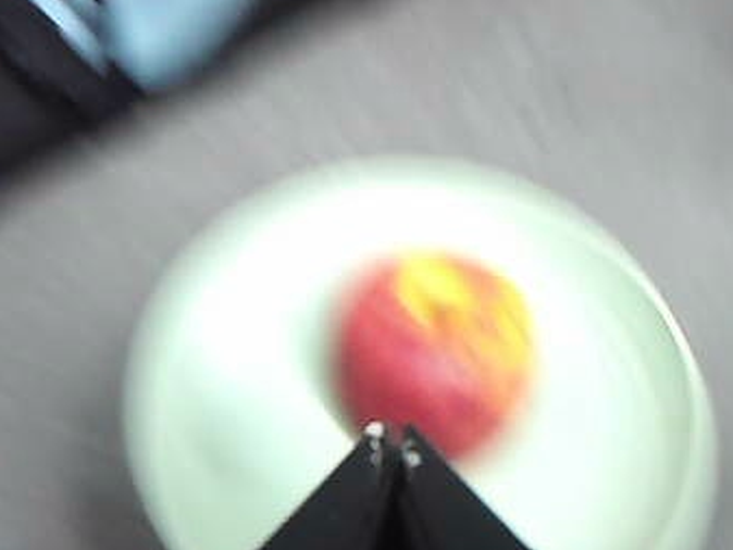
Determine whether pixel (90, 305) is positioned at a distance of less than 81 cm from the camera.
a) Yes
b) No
a
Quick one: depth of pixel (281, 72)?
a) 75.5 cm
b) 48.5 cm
b
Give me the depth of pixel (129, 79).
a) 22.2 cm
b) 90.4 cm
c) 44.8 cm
c
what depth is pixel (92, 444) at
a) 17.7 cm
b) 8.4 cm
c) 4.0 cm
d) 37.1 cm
d
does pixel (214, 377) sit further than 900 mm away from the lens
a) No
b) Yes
a
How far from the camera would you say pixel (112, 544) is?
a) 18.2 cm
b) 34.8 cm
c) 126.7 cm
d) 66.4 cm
b
